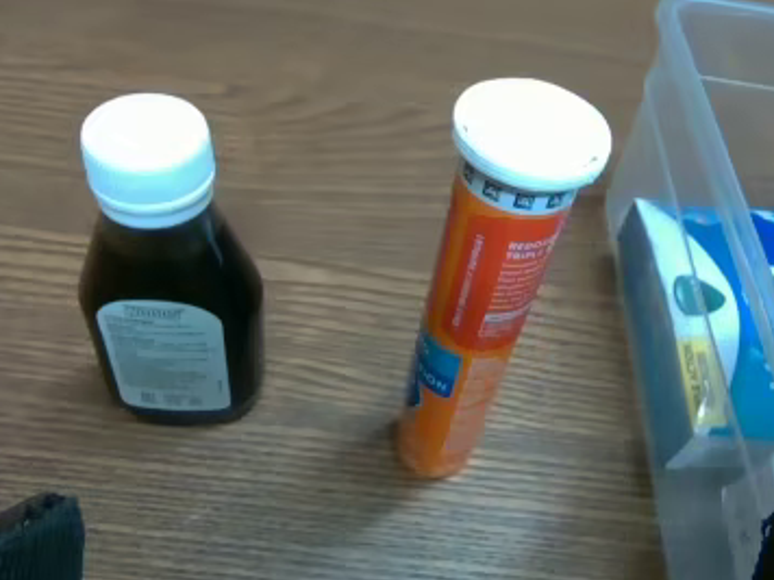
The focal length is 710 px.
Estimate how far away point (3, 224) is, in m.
0.285
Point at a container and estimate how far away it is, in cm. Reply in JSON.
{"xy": [533, 140], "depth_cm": 14.3}
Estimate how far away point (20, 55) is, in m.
0.363
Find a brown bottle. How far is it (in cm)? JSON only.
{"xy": [170, 281], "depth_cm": 18.6}
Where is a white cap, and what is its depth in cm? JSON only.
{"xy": [146, 140], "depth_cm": 16.5}
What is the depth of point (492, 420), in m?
0.257
